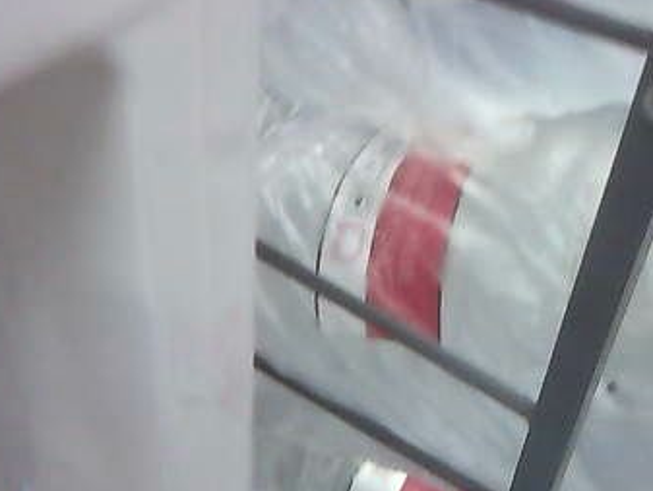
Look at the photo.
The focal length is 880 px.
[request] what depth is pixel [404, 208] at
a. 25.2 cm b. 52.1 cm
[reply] b. 52.1 cm
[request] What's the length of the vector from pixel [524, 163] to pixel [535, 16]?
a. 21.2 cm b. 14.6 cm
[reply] b. 14.6 cm
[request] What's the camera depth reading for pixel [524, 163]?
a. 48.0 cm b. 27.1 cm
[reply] a. 48.0 cm
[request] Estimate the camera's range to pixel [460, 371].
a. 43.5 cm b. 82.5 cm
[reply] a. 43.5 cm
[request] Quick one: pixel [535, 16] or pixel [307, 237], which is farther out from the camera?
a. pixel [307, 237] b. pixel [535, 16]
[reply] a. pixel [307, 237]
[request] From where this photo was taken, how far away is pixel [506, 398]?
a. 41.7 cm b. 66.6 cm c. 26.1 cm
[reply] a. 41.7 cm
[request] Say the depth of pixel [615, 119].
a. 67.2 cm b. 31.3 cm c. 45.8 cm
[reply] c. 45.8 cm
